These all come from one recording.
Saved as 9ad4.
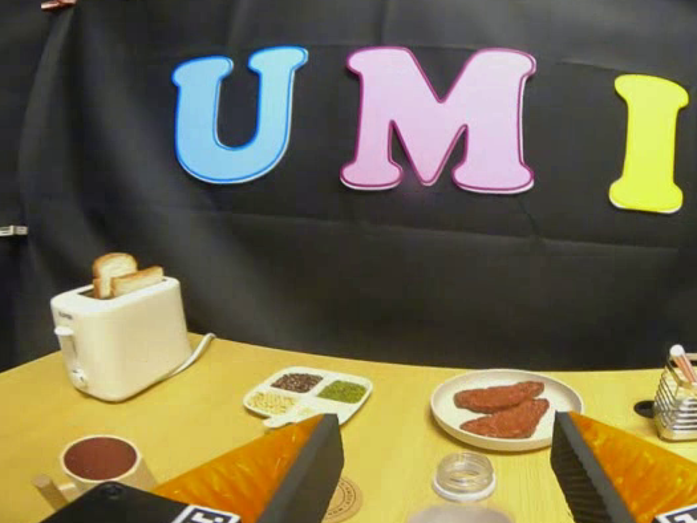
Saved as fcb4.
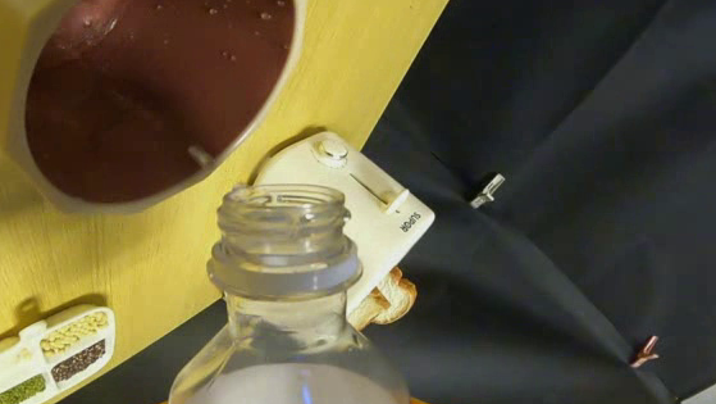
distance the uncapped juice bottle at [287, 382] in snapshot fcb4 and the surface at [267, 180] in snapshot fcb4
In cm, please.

30.8 centimeters

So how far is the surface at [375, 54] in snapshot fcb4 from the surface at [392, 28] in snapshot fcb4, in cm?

3.7 centimeters

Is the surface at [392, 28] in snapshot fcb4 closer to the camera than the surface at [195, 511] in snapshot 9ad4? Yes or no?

no

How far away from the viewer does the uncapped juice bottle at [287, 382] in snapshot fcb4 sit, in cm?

8.6 centimeters

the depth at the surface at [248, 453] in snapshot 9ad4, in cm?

12.3 centimeters

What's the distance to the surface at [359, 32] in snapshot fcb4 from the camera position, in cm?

34.8 centimeters

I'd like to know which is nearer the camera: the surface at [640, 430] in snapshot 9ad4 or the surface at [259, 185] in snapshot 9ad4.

the surface at [640, 430] in snapshot 9ad4

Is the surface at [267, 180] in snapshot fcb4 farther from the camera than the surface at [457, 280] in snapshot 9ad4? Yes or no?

no

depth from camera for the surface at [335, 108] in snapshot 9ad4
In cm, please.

77.2 centimeters

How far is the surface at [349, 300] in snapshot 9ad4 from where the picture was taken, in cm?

81.9 centimeters

